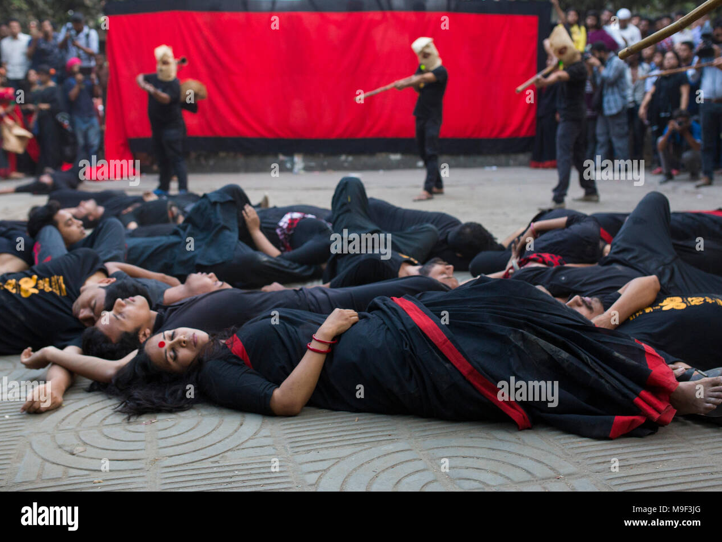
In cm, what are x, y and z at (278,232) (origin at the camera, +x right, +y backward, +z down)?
(-58, -471, -27)

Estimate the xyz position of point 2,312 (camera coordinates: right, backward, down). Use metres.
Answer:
(-1.74, -3.24, 0.20)

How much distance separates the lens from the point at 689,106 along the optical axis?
26.6ft

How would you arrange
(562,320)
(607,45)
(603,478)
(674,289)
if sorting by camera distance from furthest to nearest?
(607,45)
(674,289)
(562,320)
(603,478)

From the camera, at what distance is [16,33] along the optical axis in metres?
9.97

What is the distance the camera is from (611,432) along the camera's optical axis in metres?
2.23

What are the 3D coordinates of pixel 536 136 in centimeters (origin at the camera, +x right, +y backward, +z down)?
(276, -1052, -211)

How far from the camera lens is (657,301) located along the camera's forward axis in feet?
9.09

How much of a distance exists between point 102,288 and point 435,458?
74.0 inches

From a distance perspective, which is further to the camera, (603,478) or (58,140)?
(58,140)

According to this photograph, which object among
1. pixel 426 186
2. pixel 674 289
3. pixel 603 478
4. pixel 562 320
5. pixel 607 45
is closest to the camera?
pixel 603 478

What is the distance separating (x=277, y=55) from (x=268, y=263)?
6.46 metres

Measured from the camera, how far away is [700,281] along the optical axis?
313cm

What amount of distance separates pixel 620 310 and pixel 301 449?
1.40m

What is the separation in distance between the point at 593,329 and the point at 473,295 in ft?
1.46

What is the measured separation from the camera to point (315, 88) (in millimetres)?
9984

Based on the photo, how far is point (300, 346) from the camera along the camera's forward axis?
8.34 feet

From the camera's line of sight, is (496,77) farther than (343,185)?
Yes

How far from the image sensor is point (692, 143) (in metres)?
8.10

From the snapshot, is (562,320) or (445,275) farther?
(445,275)

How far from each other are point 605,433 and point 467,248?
2224 millimetres

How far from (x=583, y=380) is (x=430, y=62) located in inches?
222

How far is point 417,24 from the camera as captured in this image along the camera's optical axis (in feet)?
32.4
